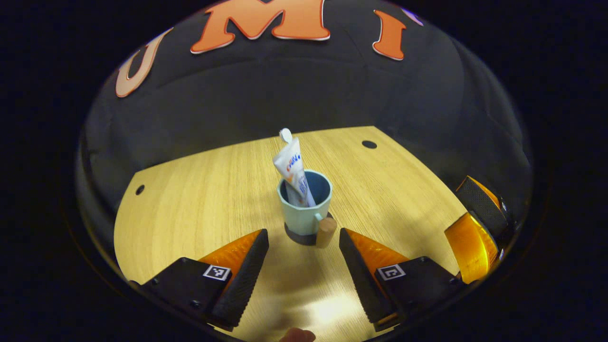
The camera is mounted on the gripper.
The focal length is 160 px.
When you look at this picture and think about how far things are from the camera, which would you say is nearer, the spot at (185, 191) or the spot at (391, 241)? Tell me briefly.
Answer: Closer: the spot at (391, 241)
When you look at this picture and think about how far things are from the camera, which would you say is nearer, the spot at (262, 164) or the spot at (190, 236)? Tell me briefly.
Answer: Closer: the spot at (190, 236)
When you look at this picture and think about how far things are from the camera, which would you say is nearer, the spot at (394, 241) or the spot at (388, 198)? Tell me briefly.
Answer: Closer: the spot at (394, 241)
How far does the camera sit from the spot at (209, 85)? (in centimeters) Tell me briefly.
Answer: About 26.5 cm.
